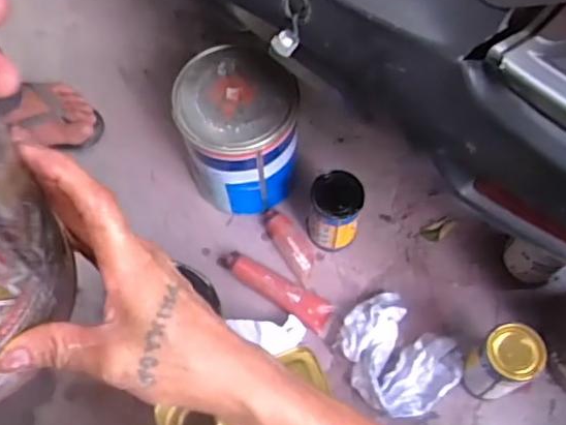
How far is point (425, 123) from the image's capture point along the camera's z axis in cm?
50.7

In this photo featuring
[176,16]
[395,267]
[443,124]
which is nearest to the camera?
[443,124]

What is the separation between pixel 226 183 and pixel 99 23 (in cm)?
42.7

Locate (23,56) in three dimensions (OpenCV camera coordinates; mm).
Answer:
(-450, -270, 1076)

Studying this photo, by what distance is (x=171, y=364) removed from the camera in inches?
12.91

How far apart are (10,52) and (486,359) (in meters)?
0.91

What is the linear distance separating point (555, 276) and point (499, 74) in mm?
534

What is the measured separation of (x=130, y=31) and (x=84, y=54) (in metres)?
0.09

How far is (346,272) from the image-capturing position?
35.65 inches

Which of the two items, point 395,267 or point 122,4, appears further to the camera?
point 122,4

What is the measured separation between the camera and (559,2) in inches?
16.41

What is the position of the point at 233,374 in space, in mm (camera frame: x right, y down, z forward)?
(-27, 89, 340)

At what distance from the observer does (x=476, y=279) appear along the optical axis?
0.89 metres

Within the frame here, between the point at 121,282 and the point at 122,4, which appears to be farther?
the point at 122,4

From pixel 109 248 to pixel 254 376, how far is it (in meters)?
0.11

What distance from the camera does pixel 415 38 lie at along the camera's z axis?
46.2 centimetres

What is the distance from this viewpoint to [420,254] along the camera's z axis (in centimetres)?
91.2

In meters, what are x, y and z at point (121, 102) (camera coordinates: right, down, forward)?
(-0.269, -0.182, 1.034)

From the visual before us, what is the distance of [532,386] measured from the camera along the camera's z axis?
81.6 cm

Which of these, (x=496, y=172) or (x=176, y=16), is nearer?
(x=496, y=172)

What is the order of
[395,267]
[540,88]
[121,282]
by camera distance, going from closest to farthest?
1. [121,282]
2. [540,88]
3. [395,267]

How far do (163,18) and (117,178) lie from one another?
0.28 m

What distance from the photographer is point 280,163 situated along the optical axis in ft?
2.75
